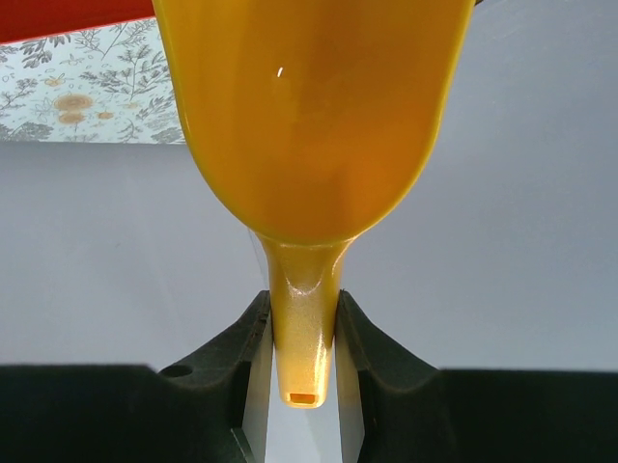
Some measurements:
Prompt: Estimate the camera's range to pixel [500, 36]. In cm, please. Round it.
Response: 54

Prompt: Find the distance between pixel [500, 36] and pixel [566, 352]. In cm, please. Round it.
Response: 47

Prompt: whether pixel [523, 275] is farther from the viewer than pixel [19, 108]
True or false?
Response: true

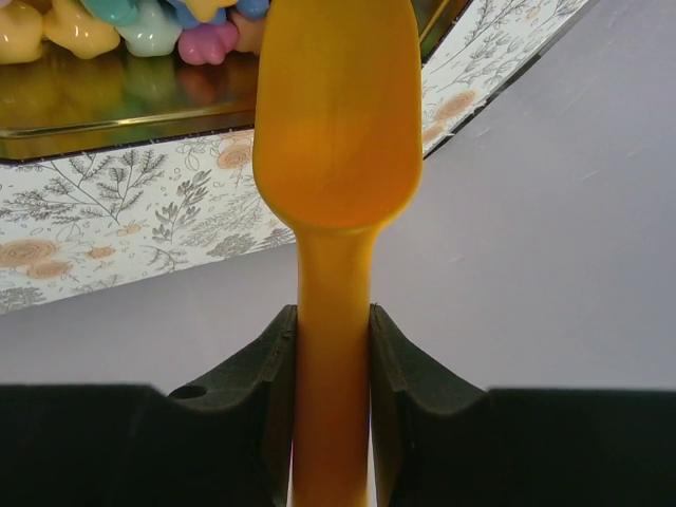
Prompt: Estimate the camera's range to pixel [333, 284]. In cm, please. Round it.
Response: 12

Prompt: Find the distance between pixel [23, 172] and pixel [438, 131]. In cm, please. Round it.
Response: 33

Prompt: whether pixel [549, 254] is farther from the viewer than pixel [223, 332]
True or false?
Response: false

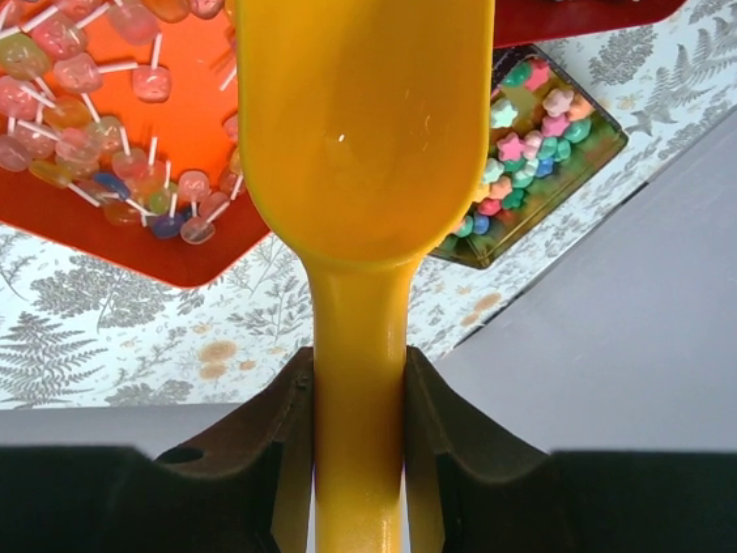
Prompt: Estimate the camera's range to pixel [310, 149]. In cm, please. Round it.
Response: 12

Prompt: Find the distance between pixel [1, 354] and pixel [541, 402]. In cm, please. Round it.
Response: 62

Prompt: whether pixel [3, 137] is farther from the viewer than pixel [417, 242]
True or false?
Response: true

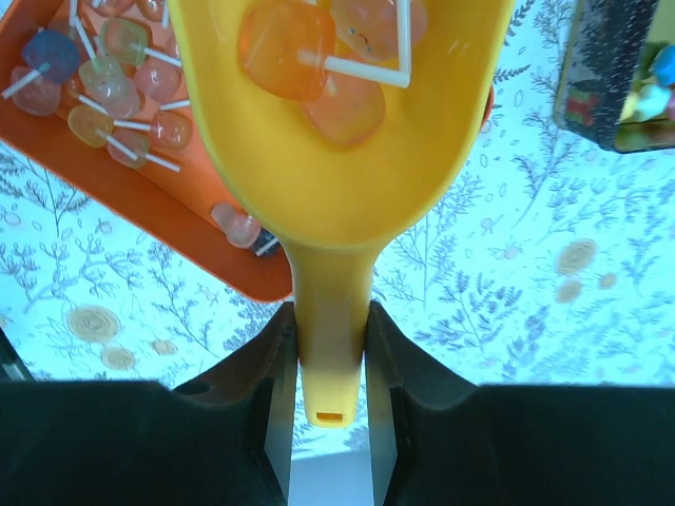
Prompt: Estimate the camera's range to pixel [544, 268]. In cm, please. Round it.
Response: 36

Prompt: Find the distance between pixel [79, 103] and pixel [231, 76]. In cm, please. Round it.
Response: 19

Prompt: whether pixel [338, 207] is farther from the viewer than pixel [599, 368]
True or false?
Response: false

